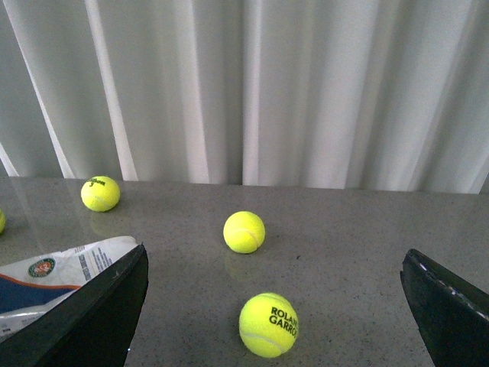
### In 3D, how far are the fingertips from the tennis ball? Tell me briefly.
The tennis ball is 0.259 m away.

